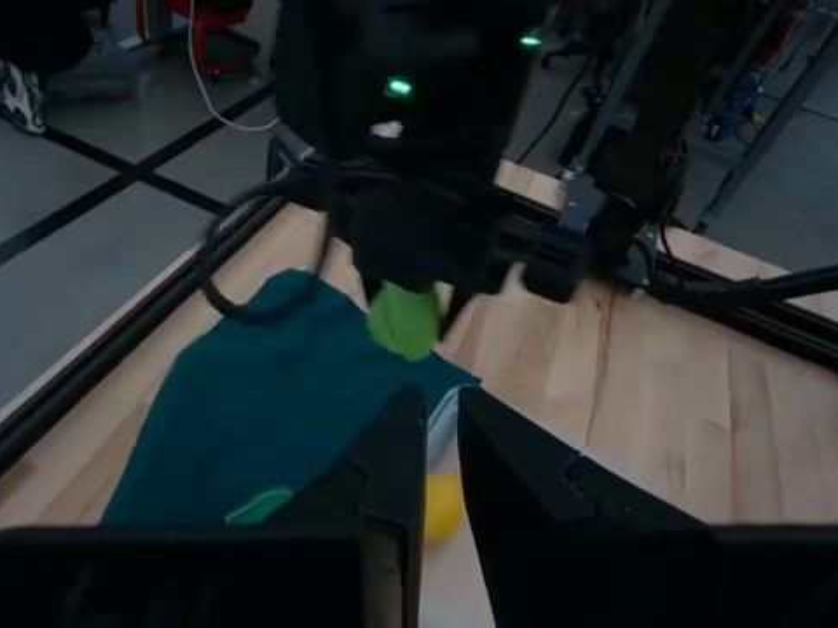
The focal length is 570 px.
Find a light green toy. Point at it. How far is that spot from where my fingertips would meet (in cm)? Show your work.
Where the fingertips would meet: at (443, 418), depth ~ 11.0 cm
Light green toy: at (405, 313), depth ~ 36.4 cm
Forward = object depth - fingertip depth = 36.4 - 11.0 = 25.4 cm
Right of the fingertips ~ -0.1 cm
Down from the fingertips ~ -2.3 cm
Total distance = sqrt(forward**2 + right**2 + down**2) = sqrt(25.4**2 + (-0.1)**2 + (-2.3)**2) = 25.5 cm
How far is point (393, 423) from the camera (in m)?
0.087
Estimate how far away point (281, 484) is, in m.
0.418
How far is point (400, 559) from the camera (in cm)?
5.4
